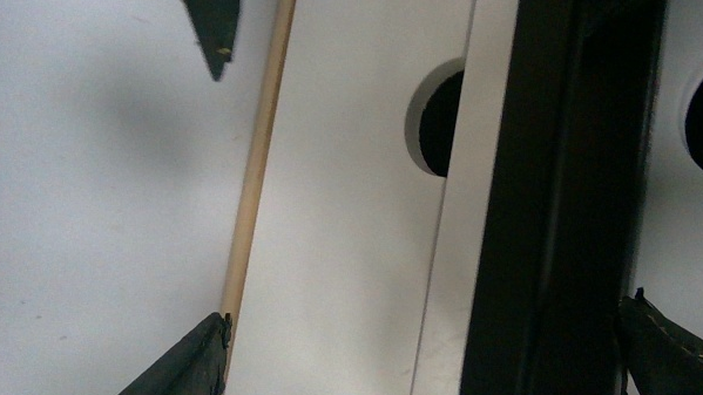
For alignment with the drawer at (693, 6), the direction of travel is right.
The three-part move needed to put the fingertips on the long black bar handle at (561, 218) is 1.3 inches right, 0.8 inches up and 0.3 inches forward.
Measured in the wrist cam image, the drawer at (693, 6)'s vertical distance from the end effector's aim line is 2.2 inches up.
